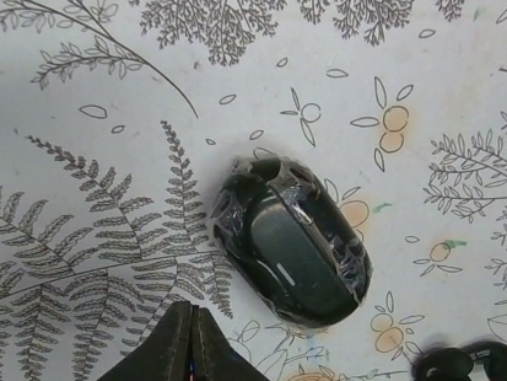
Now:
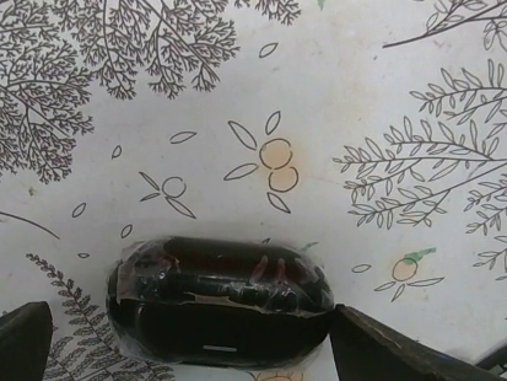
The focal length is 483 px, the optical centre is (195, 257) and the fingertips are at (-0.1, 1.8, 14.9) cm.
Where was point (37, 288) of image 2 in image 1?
[154, 156]
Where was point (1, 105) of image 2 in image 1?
out of view
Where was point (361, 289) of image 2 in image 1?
[404, 257]
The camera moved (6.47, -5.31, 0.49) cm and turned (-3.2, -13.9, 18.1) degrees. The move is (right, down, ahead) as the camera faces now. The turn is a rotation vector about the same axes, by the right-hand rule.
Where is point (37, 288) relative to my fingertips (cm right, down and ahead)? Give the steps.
Same point in image 1: (154, 156)
Lens distortion: small
Corrected for the turn = (154, 156) rotated by (3.2, 13.9, -18.1) degrees = (236, 127)
Disparity in x = 236 - 37 = 199 px
Pixels from centre = 236 - 195 = 41 px
Depth = (focal length * move right - pixels from centre * move ahead) / disparity = (483 * 6.47 - 41 * 0.49) / 199 = (3125.01 - 20.09) / 199 = 3104.92 / 199 = 15.6 cm
Right of the camera = (x - centre x) * depth / focal length = (37 - 195) * 15.6 / 483 = -5.1 cm
Down from the camera = (y - centre y) * depth / focal length = (288 - 257) * 15.6 / 483 = 1.0 cm
From the fingertips = (right, down, depth) - fingertips = (-5.1, 1.0, 15.6) - (-0.1, 1.8, 14.9) = (-5.0, -0.8, 0.7) cm
Between the fingers? maybe
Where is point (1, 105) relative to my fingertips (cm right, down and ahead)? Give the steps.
Same point in image 1: out of view, so can't triangulate
Depth ~ 13.4 cm
Right of the camera = (x - centre x) * depth / focal length = (1 - 195) * 13.4 / 483 = -5.4 cm
Down from the camera = (y - centre y) * depth / focal length = (105 - 257) * 13.4 / 483 = -4.2 cm
From the fingertips = (right, down, depth) - fingertips = (-5.4, -4.2, 13.4) - (-0.1, 1.8, 14.9) = (-5.3, -6.0, -1.5) cm
Between the fingers? no
